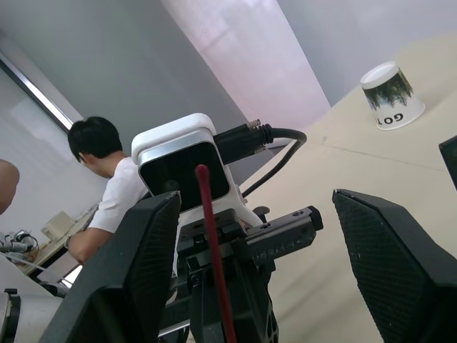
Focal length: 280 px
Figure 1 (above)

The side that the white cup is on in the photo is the right.
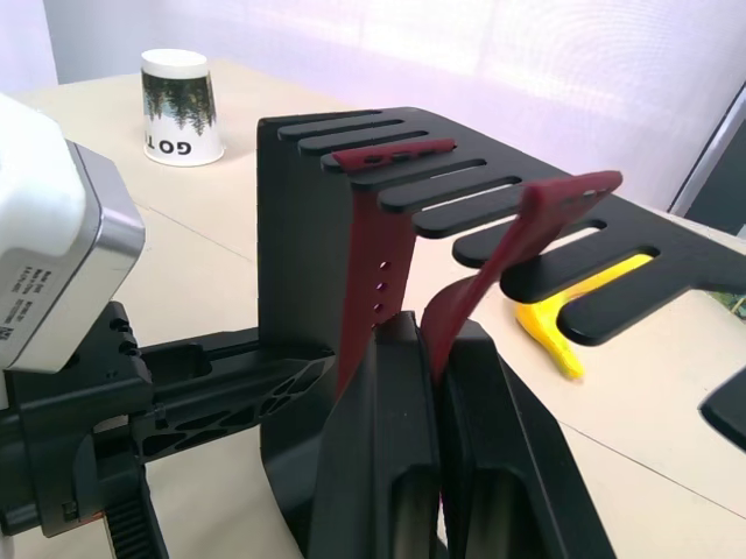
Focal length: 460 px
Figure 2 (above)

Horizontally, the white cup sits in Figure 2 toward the left.
